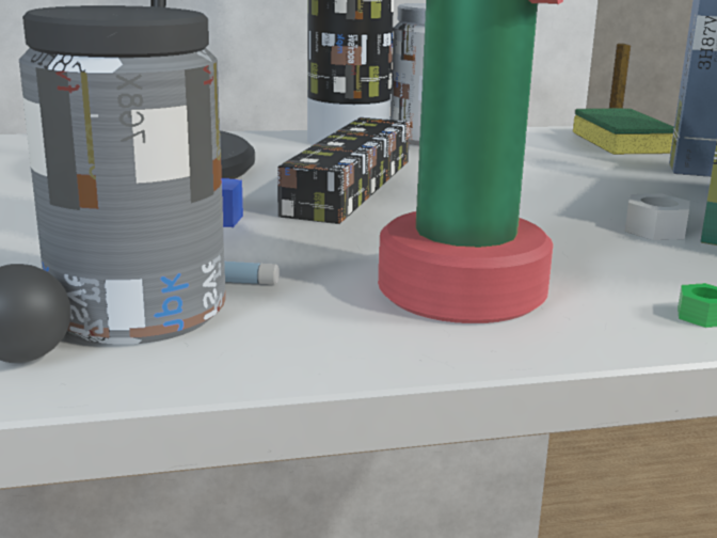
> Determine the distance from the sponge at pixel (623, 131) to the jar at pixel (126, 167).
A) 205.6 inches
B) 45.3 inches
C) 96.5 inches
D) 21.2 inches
D) 21.2 inches
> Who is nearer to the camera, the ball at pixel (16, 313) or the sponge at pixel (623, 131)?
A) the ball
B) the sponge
A) the ball
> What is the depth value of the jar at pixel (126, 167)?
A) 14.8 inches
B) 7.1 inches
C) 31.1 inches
A) 14.8 inches
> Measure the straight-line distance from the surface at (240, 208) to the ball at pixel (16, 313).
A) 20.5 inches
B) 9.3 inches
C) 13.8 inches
B) 9.3 inches
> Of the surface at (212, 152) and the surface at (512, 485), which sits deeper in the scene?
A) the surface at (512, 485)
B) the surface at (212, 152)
A) the surface at (512, 485)
